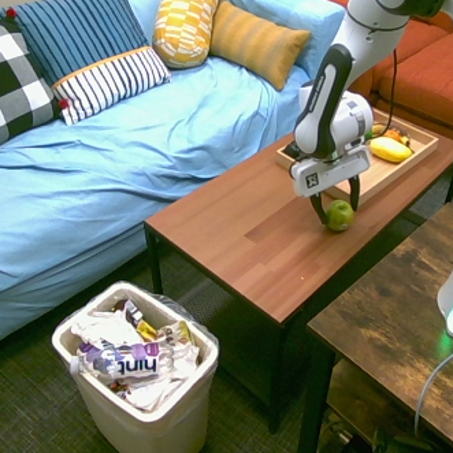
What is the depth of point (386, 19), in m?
0.92
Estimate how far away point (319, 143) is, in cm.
107.7
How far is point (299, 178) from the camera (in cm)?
123.3
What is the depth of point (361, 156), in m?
1.29
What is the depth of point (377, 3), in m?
0.91
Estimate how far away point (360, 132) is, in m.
1.13
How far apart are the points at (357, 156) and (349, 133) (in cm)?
19.6
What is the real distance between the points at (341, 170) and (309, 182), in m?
0.09
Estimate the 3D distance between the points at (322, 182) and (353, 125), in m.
0.20
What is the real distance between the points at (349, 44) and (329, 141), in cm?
19.7
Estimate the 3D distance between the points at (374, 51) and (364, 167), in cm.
39.9
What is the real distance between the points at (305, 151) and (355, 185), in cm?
25.8
